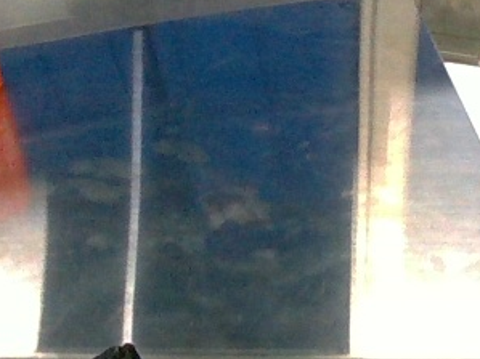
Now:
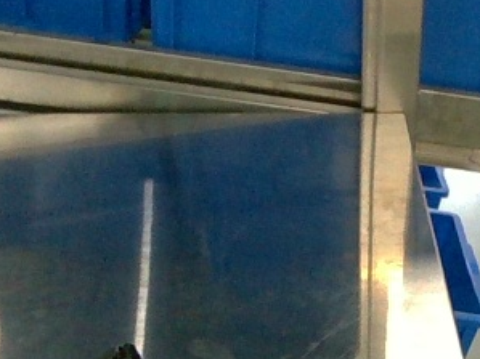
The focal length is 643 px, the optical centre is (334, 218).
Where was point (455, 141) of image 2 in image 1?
[463, 32]
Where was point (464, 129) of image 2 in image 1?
[474, 17]
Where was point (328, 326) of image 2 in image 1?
[322, 130]
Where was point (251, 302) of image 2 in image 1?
[230, 114]
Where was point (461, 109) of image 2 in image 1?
out of view
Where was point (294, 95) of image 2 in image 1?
out of view
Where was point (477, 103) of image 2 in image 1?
out of view
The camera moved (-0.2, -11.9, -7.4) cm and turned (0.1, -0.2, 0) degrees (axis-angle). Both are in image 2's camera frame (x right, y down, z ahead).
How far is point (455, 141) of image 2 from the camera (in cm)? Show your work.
Match in image 1: (463, 32)
Lens distortion: small
Without the rotation = (463, 32) rotated by (-0.1, 0.2, 0) degrees = (465, 33)
Shift in y = 33 - 141 = -108 px
Pixels from centre = 33 - 218 = -185 px
Depth = (focal length * move down - pixels from centre * move ahead) / shift = (643 * (-11.9) - (-185) * (-7.4)) / (-108) = (-7651.7 - 1369) / (-108) = -9020.7 / (-108) = 83.5 cm
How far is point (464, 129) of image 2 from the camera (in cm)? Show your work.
Match in image 1: (474, 17)
Lens distortion: small
Without the rotation = (474, 17) rotated by (-0.1, 0.2, 0) degrees = (476, 18)
Shift in y = 18 - 129 = -111 px
Pixels from centre = 18 - 218 = -200 px
Depth = (focal length * move down - pixels from centre * move ahead) / shift = (643 * (-11.9) - (-200) * (-7.4)) / (-111) = (-7651.7 - 1480) / (-111) = -9131.7 / (-111) = 82.3 cm
